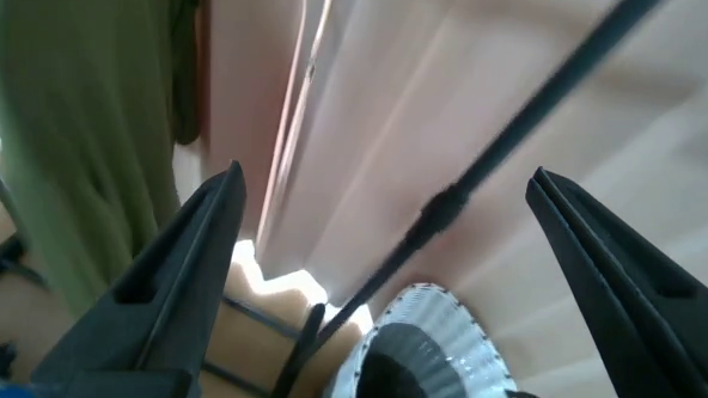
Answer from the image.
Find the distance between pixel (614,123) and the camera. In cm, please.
about 48.8 centimeters
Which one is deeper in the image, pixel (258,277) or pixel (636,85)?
pixel (258,277)
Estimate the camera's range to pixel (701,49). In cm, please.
about 39.0 centimeters
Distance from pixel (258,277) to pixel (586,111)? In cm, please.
about 83.8 centimeters
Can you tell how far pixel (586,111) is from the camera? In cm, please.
about 48.4 centimeters
